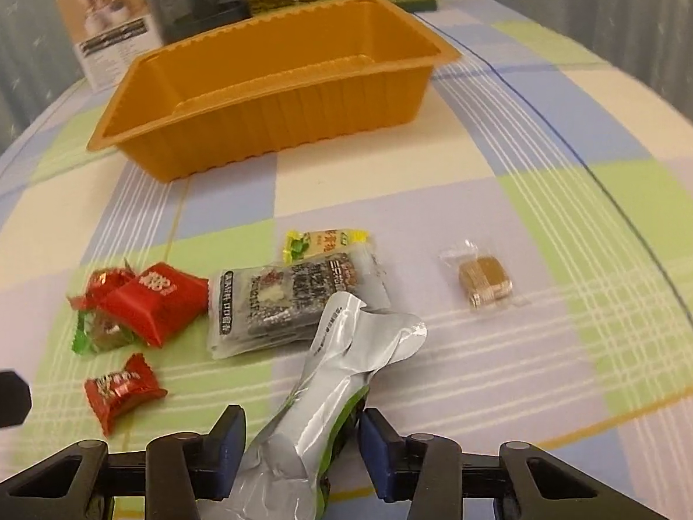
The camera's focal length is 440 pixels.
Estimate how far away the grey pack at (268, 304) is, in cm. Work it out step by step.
Actual size ≈ 8.5 cm
Edge pixels: (208, 322), (382, 271)
Apparent size = √((382 − 208)² + (322 − 271)²) = 181 px
Depth = focal length × actual size ÷ apparent size = 440 × 8.5 ÷ 181 = 20.7 cm
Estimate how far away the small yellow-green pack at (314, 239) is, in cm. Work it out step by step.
Actual size ≈ 4.0 cm
Edge pixels: (282, 249), (353, 229)
Apparent size = √((353 − 282)² + (249 − 229)²) = 74 px
Depth = focal length × actual size ÷ apparent size = 440 × 4.0 ÷ 74 = 23.8 cm
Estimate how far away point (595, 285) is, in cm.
18.8
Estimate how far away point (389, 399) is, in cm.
17.9
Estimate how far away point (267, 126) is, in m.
0.293
